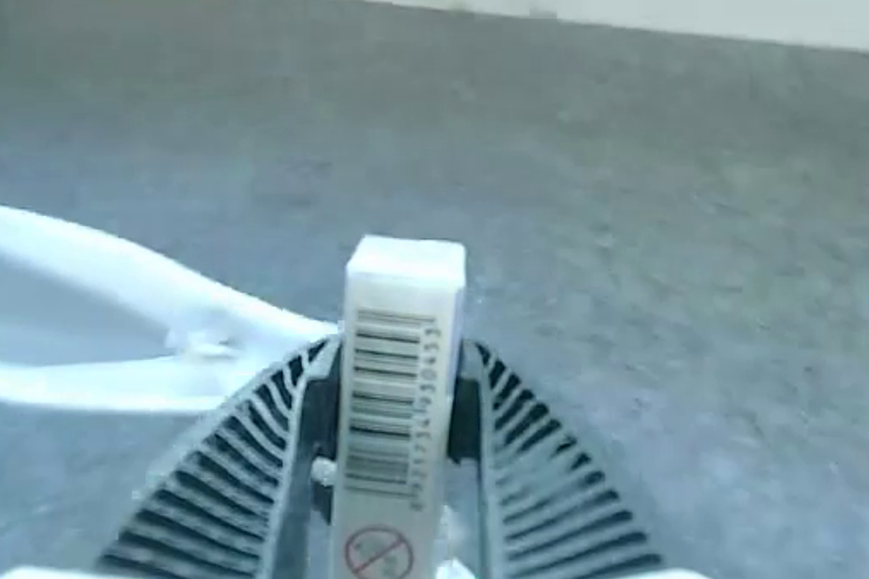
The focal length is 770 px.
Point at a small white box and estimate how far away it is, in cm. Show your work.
Pixel: (405, 314)
Edge pixels: (338, 427), (448, 435)
Span in pixels = sqrt((448 - 338)^2 + (435 - 427)^2) = 110 px
Real span: about 1.7 cm
Depth = focal length * real span / span in pixels = 770 * 1.7 / 110 = 11.9 cm
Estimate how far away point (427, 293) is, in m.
0.116
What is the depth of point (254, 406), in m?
0.109
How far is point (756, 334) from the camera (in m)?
0.332
